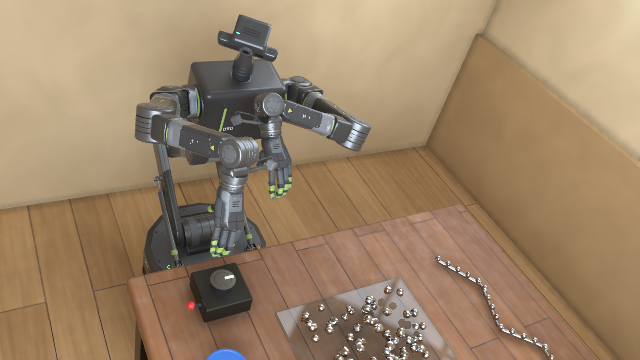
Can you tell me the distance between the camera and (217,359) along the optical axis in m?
1.39

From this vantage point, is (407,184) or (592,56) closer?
(592,56)

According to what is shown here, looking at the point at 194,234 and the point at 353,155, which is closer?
the point at 194,234

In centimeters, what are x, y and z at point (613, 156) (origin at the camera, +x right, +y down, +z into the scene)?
(139.6, -11.2, 264.0)

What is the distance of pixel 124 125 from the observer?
2.58 m

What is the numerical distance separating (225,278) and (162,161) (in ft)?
2.97

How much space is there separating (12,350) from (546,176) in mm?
2629

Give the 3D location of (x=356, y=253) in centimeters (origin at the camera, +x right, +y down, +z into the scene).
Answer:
(12.3, 24.8, 187.3)

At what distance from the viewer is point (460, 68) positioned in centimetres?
341.7

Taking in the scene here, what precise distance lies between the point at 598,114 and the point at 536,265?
0.91 m

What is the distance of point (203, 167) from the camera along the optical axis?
2.99 meters

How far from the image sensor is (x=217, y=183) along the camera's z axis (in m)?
3.05

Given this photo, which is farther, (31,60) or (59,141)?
(59,141)

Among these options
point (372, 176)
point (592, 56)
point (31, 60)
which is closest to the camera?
point (31, 60)

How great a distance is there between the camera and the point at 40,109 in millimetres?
2332

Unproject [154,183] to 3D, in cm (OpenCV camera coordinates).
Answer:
(-86.7, 1.8, 290.8)

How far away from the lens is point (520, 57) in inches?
121.22

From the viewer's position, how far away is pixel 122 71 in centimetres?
238.7

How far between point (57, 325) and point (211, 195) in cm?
101.4

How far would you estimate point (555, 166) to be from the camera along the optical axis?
9.605ft

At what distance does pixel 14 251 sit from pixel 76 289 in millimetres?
344

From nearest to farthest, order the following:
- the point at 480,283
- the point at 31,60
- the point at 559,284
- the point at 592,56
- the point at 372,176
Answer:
the point at 480,283 → the point at 31,60 → the point at 592,56 → the point at 559,284 → the point at 372,176

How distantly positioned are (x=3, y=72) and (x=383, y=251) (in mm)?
1613
